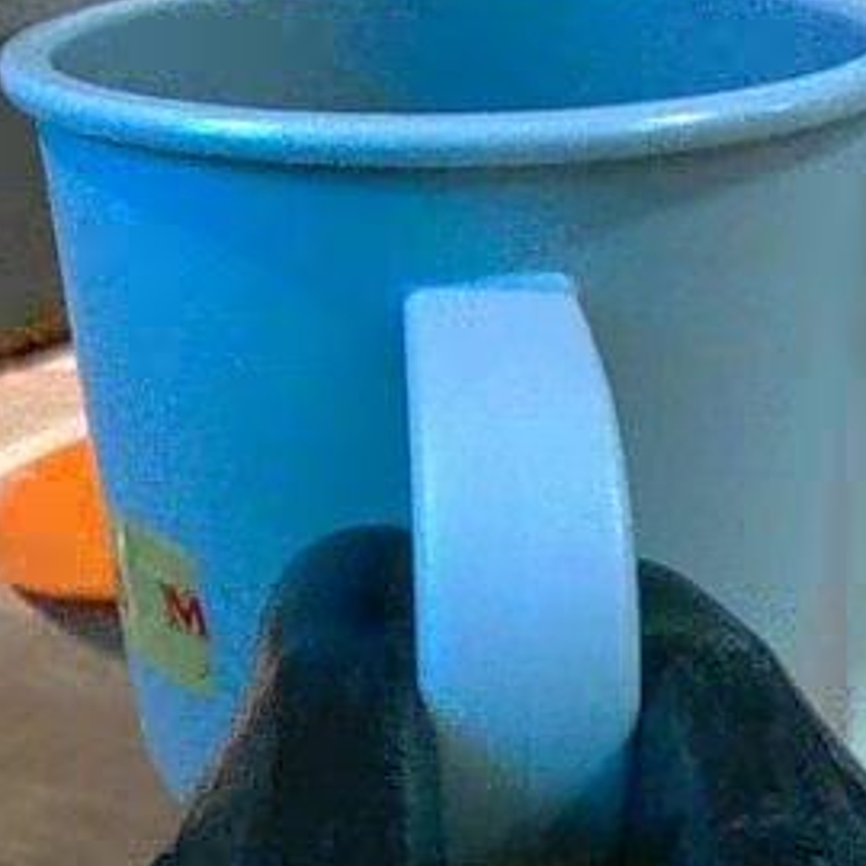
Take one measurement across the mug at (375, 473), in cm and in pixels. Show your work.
Real size ≈ 7.5 cm
Edge pixels: (99, 466), (836, 486)
Apparent size = √((836 − 99)² + (486 − 466)²) = 737 px
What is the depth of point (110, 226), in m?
0.109
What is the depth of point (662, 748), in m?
0.070
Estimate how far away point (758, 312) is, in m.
0.107
